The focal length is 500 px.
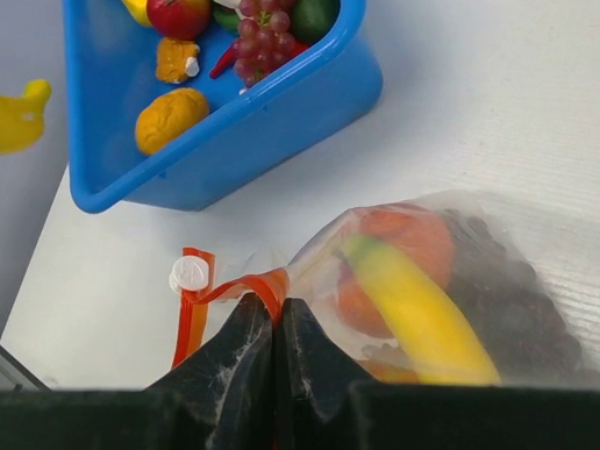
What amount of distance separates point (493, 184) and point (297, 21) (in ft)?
0.750

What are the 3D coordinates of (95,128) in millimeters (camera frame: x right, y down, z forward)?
(-207, -98, 502)

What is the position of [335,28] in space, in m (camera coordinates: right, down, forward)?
(0.024, -0.132, 0.342)

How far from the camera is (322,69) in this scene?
352 millimetres

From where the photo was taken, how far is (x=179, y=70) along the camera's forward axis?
591mm

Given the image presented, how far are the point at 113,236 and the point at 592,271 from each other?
50.7 cm

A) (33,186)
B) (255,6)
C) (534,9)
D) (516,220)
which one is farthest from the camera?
(33,186)

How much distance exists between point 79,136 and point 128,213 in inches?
5.61

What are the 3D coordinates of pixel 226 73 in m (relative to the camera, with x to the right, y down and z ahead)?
(-0.084, -0.171, 0.569)

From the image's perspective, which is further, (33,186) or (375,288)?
(33,186)

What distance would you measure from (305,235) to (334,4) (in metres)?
0.208

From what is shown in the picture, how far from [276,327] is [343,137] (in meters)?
0.364

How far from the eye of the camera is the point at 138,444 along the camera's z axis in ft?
0.120

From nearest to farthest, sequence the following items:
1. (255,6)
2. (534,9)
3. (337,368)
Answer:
(337,368) < (534,9) < (255,6)

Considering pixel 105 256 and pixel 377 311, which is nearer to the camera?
pixel 377 311

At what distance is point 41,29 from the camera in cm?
67.3

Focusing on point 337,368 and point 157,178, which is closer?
point 337,368

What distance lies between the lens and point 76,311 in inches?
24.20

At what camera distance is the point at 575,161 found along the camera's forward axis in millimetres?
358

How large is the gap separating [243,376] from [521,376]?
1.023 feet

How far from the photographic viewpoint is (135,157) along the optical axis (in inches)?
20.80

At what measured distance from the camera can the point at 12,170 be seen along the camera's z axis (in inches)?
27.25

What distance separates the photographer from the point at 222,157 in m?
0.438
